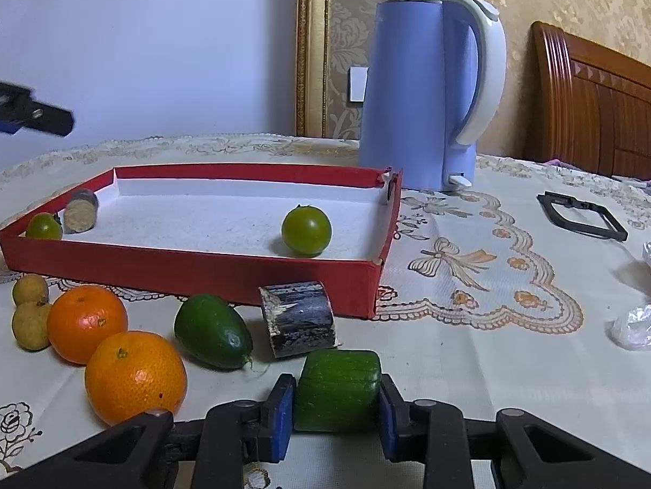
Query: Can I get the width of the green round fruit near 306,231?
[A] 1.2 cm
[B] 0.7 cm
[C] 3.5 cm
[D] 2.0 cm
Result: [C]
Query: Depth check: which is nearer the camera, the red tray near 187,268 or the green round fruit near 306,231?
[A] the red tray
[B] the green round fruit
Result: [A]
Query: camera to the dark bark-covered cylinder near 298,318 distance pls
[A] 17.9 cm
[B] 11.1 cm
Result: [A]
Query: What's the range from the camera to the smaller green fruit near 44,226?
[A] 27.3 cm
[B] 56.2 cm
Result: [A]
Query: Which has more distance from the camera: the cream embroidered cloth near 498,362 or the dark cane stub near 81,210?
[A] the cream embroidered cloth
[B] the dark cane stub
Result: [B]
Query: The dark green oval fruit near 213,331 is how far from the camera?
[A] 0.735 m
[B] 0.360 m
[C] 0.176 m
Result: [C]
